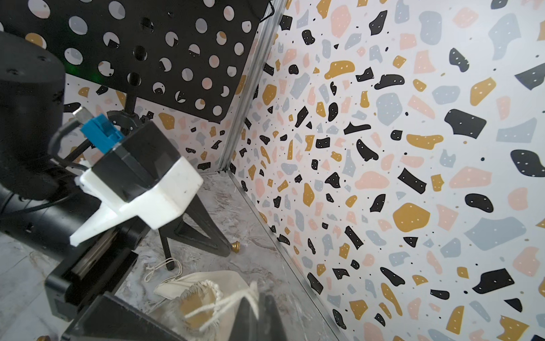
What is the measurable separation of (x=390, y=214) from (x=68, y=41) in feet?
2.15

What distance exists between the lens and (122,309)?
0.15m

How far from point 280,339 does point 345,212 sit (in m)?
0.55

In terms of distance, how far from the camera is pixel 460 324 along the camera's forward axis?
43.2 centimetres

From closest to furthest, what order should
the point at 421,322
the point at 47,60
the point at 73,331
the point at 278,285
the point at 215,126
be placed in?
the point at 73,331, the point at 47,60, the point at 421,322, the point at 278,285, the point at 215,126

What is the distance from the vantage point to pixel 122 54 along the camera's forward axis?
1.232 feet

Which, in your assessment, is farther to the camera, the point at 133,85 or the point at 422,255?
the point at 422,255

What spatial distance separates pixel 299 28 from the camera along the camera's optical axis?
635 millimetres

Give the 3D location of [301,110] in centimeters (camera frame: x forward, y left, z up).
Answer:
(65.0, -8.0, 15.5)

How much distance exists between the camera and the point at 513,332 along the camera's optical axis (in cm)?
38.5

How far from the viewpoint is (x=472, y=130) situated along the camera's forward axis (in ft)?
1.35

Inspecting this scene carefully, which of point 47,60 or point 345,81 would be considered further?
point 345,81

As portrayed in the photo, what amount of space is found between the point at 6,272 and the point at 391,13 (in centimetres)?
87.1

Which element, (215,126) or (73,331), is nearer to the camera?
(73,331)

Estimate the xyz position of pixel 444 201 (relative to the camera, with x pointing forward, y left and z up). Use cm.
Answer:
(44.2, -31.8, -5.4)

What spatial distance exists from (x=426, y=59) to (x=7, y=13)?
661 millimetres

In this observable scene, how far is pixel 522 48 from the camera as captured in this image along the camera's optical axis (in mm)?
367

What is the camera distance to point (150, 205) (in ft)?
0.41

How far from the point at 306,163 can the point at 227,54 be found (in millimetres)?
332

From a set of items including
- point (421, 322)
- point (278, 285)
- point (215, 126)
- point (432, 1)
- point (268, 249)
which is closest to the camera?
point (432, 1)

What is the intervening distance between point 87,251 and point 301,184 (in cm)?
56.1

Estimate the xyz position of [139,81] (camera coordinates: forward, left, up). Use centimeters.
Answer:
(40.6, 24.5, 15.2)

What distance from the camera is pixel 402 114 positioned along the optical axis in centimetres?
48.2
